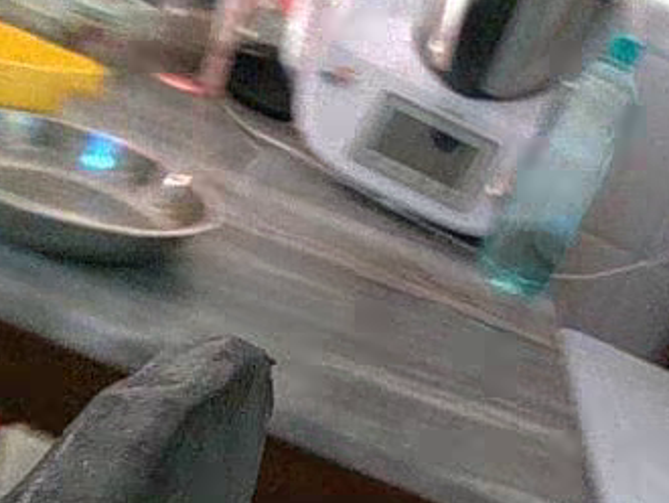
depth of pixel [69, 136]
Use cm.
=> Depth: 54.7 cm.
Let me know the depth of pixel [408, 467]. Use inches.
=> About 15.9 in.
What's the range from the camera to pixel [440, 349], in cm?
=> I'd estimate 54.0 cm.
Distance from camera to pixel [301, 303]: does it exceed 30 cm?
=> yes
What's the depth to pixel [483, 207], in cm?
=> It's about 78.0 cm away.
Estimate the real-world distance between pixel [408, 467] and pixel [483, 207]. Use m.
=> Somewhere around 0.418 m.
